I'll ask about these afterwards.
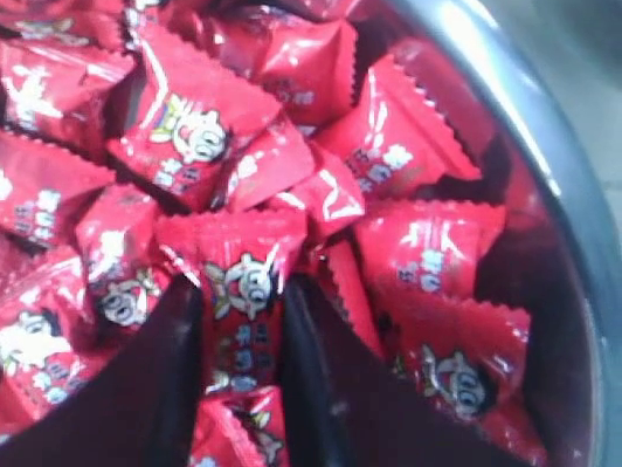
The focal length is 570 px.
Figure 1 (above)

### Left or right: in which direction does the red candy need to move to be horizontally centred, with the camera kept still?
Left

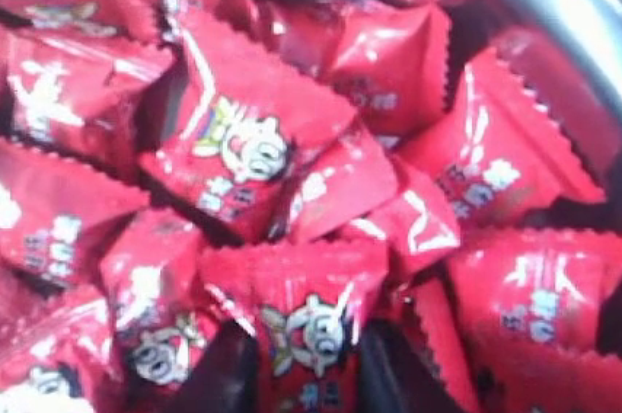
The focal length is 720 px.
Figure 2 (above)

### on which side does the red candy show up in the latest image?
Right

